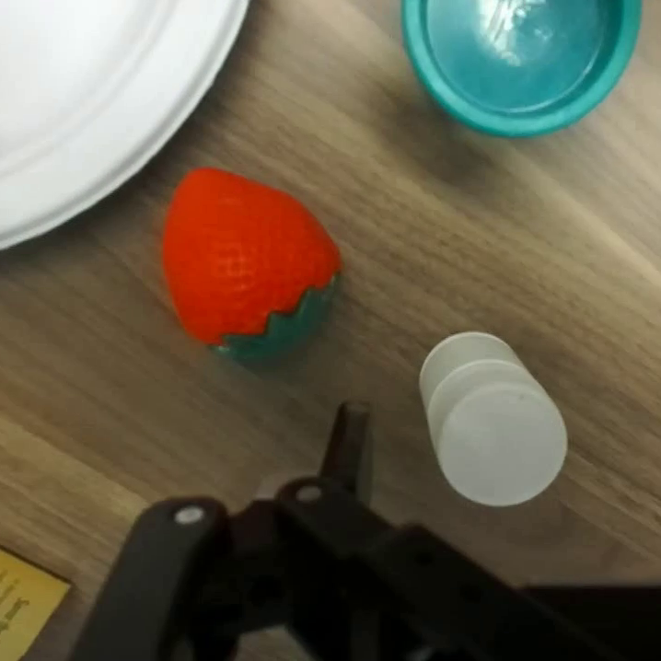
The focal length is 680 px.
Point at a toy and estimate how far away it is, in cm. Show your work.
Position in the image: (245, 257)
Edge pixels: (162, 238), (330, 303)
Span in pixels = √((330 - 162)² + (303 - 238)²) = 180 px
Real span ≈ 4.5 cm
Distance = focal length · real span / span in pixels = 680 · 4.5 / 180 = 17.0 cm
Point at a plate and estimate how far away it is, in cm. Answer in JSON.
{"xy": [35, 109], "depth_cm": 18.5}
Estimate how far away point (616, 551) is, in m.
0.237
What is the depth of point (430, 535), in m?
0.097
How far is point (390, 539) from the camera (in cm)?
9.5
